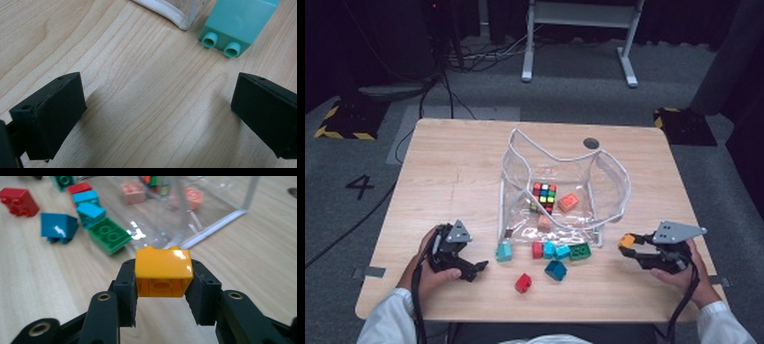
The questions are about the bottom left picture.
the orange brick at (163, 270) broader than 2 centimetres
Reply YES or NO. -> YES
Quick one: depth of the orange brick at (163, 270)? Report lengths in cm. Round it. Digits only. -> 8
